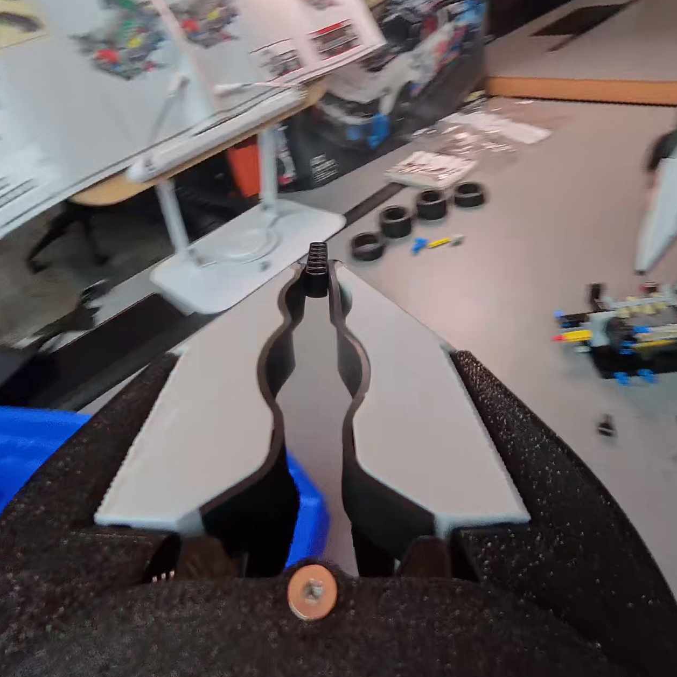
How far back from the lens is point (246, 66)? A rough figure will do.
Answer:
approx. 42 cm
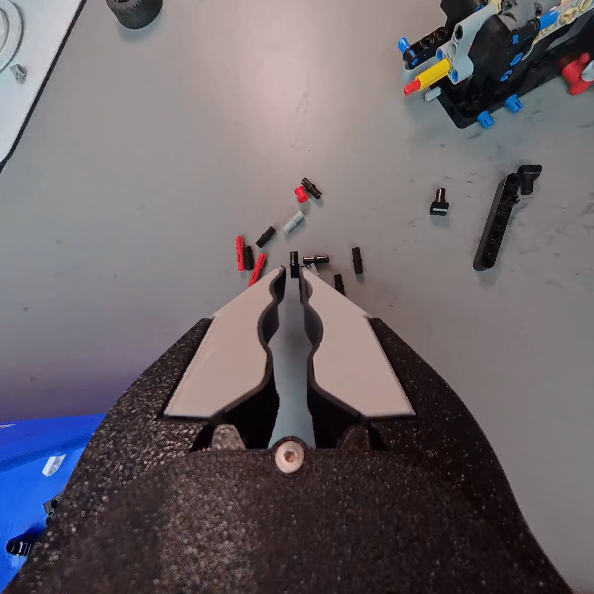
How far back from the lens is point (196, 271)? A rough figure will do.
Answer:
approx. 18 cm
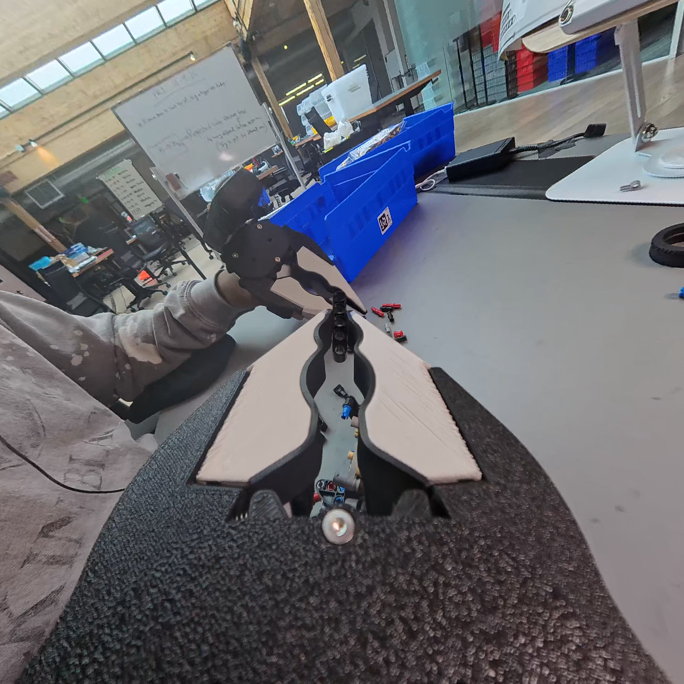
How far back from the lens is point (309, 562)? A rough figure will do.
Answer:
approx. 5 cm
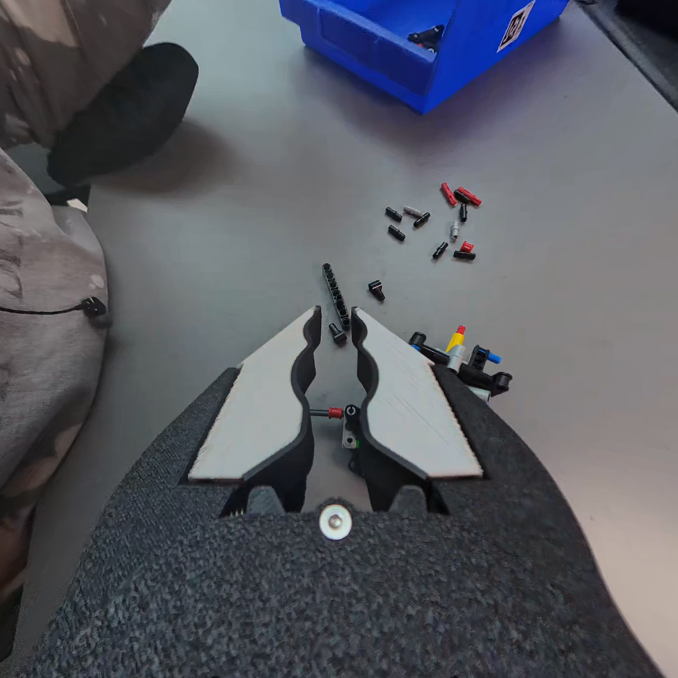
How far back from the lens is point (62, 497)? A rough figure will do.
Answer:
approx. 17 cm
